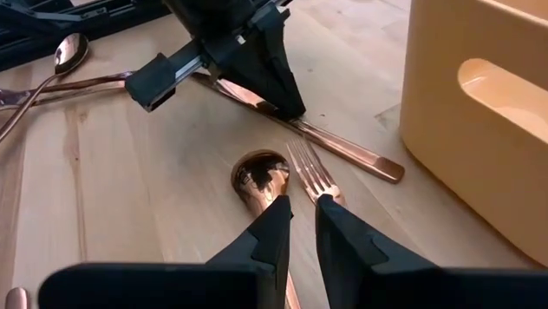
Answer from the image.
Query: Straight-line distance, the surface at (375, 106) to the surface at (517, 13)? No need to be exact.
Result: 15 cm
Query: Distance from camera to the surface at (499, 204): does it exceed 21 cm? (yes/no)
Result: No
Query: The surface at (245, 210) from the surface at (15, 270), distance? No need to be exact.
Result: 16 cm
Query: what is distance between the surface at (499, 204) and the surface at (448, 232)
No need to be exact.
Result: 4 cm
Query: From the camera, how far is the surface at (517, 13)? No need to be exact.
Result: 9 cm
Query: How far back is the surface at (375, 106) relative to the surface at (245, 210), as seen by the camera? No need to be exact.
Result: 5 cm
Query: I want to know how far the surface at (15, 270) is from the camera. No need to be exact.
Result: 19 cm
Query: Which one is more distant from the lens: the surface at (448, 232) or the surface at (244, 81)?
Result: The surface at (244, 81)
